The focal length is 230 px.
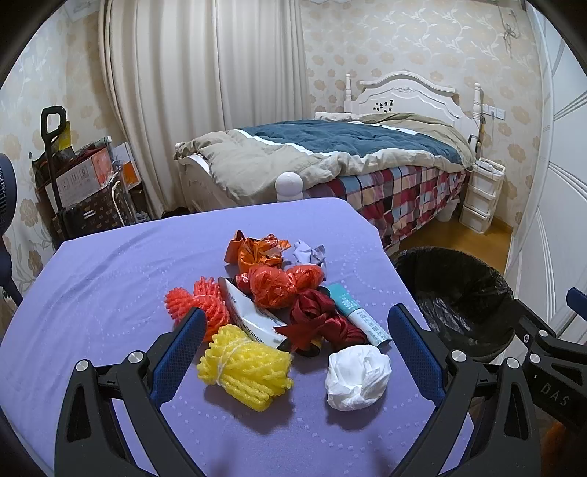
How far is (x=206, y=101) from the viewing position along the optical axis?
158.1 centimetres

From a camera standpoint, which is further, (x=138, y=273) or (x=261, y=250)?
(x=138, y=273)

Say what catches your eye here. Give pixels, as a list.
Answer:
- yellow foam net [245, 368]
- desk [102, 278]

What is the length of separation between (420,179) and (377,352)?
985 millimetres

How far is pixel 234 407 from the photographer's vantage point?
0.142m

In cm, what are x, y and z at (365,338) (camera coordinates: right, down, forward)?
(6.0, 8.0, 17.7)

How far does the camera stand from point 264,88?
1851 mm

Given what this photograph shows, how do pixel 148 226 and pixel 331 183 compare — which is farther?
pixel 331 183

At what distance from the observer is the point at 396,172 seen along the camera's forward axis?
0.752 metres

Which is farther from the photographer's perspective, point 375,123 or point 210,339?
point 375,123

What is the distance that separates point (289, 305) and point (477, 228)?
1922 millimetres

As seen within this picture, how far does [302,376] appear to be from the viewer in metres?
0.166

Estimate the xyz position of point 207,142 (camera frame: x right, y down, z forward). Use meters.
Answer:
(-0.456, -0.531, 1.000)

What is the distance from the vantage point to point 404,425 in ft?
0.379

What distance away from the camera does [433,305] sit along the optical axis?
0.421 meters

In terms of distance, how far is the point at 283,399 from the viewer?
0.489ft

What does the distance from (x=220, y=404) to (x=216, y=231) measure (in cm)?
28.4

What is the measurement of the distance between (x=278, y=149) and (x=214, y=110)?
4.931 ft
